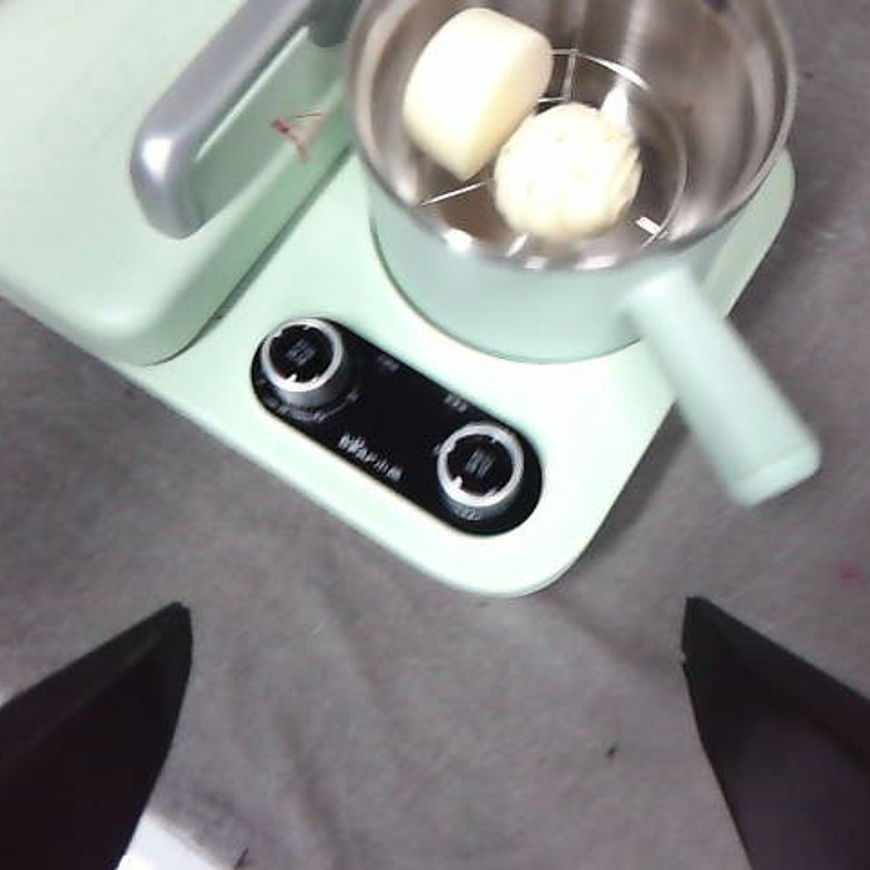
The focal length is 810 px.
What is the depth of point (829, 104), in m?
0.441
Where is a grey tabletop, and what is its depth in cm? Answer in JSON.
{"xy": [386, 725], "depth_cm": 35.2}
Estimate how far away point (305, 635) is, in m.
0.366
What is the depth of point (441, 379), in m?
0.344
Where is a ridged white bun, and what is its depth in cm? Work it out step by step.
Position in the image: (568, 173)
Edges: (526, 232), (607, 118)
Span in the image = √((607 - 526)² + (232 - 118)²) = 140 px
Physical span ≈ 5.0 cm
Depth = focal length · physical span / span in the image = 810 · 5.0 / 140 = 28.9 cm
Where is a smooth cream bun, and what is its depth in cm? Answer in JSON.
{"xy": [475, 89], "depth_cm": 29.9}
